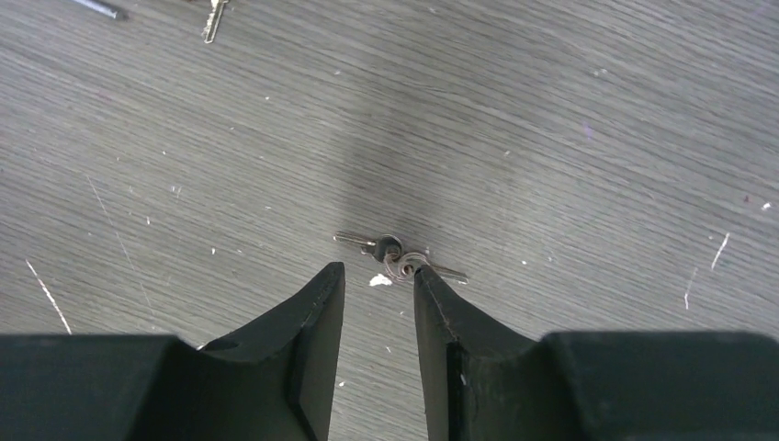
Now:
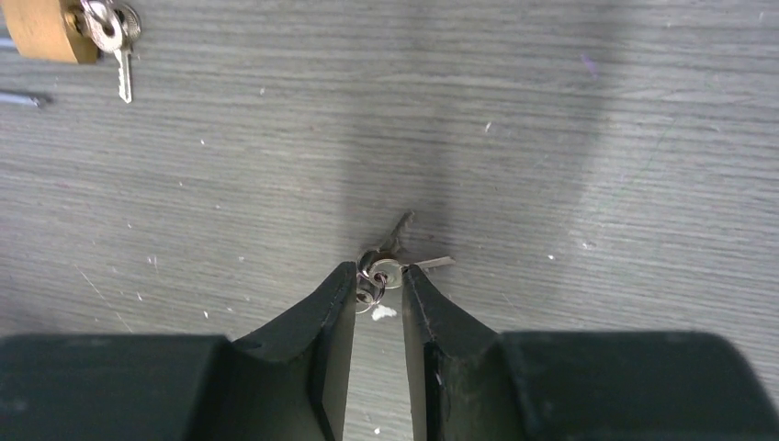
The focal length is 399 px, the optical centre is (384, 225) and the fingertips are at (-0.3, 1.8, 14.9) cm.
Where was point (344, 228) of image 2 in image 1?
[371, 203]
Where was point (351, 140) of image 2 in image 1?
[399, 133]
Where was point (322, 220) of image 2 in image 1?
[353, 191]
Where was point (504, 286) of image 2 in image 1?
[483, 277]
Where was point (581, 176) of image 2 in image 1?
[561, 207]
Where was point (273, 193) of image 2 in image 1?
[317, 158]
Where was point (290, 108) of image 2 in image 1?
[357, 94]
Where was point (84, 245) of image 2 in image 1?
[106, 159]
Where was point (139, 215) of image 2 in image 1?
[178, 145]
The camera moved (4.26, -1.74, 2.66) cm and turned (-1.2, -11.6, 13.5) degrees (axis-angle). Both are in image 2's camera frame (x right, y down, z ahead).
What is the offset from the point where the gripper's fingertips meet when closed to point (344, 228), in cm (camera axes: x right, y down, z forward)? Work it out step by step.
Same point in image 1: (371, 203)
Lens distortion: small
With the camera's turn undone = (371, 203) rotated by (1.2, 11.6, -13.5) degrees = (446, 188)
Parallax in x = 446 - 344 = 102 px
Pixels from centre = 446 - 384 = 62 px
Depth = (focal length × move right - pixels from centre × move ahead) / parallax = (399 × 4.26 - 62 × 2.66) / 102 = (1699.74 - 164.92) / 102 = 1534.82 / 102 = 15.0 cm
Right of the camera = (x - centre x) × depth / focal length = (344 - 384) × 15.0 / 399 = -1.5 cm
Down from the camera = (y - centre y) × depth / focal length = (228 - 225) × 15.0 / 399 = 0.1 cm
Offset = (right, down, depth) - fingertips = (-1.5, 0.1, 15.0) - (-0.3, 1.8, 14.9) = (-1.2, -1.7, 0.1) cm
Between the fingers? maybe
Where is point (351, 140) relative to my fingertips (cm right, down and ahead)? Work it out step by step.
Same point in image 1: (399, 133)
Lens distortion: small
With the camera's turn undone = (399, 133) rotated by (1.2, 11.6, -13.5) degrees = (457, 111)
Parallax in x = 457 - 351 = 106 px
Pixels from centre = 457 - 384 = 73 px
Depth = (focal length × move right - pixels from centre × move ahead) / parallax = (399 × 4.26 - 73 × 2.66) / 106 = (1699.74 - 194.18) / 106 = 1505.56 / 106 = 14.2 cm
Right of the camera = (x - centre x) × depth / focal length = (351 - 384) × 14.2 / 399 = -1.2 cm
Down from the camera = (y - centre y) × depth / focal length = (140 - 225) × 14.2 / 399 = -3.0 cm
Offset = (right, down, depth) - fingertips = (-1.2, -3.0, 14.2) - (-0.3, 1.8, 14.9) = (-0.9, -4.8, -0.7) cm
Between the fingers? no
